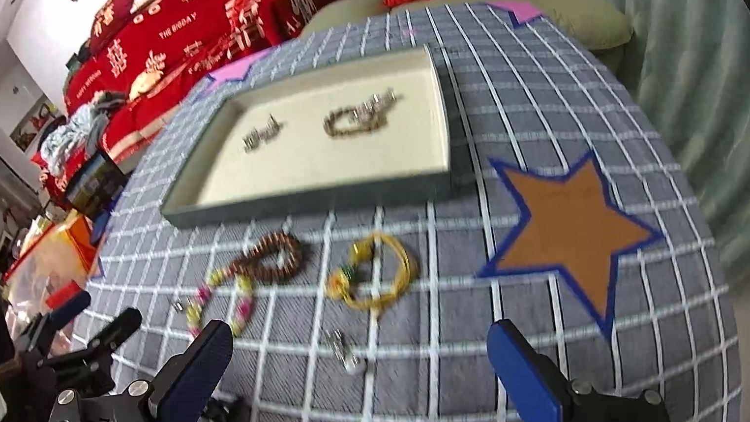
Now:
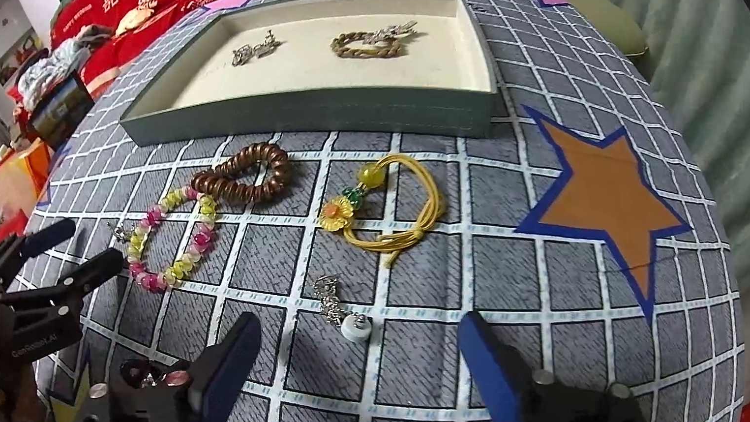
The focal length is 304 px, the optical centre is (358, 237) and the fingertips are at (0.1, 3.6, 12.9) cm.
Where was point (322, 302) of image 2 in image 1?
[333, 348]
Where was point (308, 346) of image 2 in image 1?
[325, 379]
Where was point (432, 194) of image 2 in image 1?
[405, 263]
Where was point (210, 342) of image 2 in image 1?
[258, 382]
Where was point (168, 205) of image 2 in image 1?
[214, 283]
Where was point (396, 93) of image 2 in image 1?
[374, 183]
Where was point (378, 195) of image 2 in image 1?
[367, 264]
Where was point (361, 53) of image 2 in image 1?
[348, 133]
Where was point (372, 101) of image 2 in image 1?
[358, 189]
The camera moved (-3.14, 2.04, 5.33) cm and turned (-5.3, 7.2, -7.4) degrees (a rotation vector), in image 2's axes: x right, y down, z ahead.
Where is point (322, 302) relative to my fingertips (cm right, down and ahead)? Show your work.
Match in image 1: (333, 348)
Lens distortion: small
Without the rotation = (333, 348) rotated by (5.3, -7.2, 7.4) degrees = (283, 313)
Disparity in x = 283 - 322 = -39 px
Pixels from centre = 283 - 358 = -75 px
Depth = (focal length * move right - pixels from centre * move ahead) / disparity = (304 * (-3.14) - (-75) * 5.33) / (-39) = (-954.56 - (-399.75)) / (-39) = -554.81 / (-39) = 14.2 cm
Right of the camera = (x - centre x) * depth / focal length = (322 - 358) * 14.2 / 304 = -1.7 cm
Down from the camera = (y - centre y) * depth / focal length = (302 - 237) * 14.2 / 304 = 3.0 cm
From the fingertips = (right, down, depth) - fingertips = (-1.7, 3.0, 14.2) - (0.1, 3.6, 12.9) = (-1.8, -0.6, 1.3) cm
Between the fingers? maybe
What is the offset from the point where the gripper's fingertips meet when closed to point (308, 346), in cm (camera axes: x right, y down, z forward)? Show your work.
Match in image 1: (325, 379)
Lens distortion: small
Without the rotation = (325, 379) rotated by (5.3, -7.2, 7.4) degrees = (271, 341)
Disparity in x = 271 - 308 = -37 px
Pixels from centre = 271 - 358 = -87 px
Depth = (focal length * move right - pixels from centre * move ahead) / disparity = (304 * (-3.14) - (-87) * 5.33) / (-37) = (-954.56 - (-463.71)) / (-37) = -490.85 / (-37) = 13.3 cm
Right of the camera: about -2.3 cm
Down from the camera: about 5.0 cm
From the fingertips = (right, down, depth) - fingertips = (-2.3, 5.0, 13.3) - (0.1, 3.6, 12.9) = (-2.4, 1.4, 0.4) cm
Between the fingers? maybe
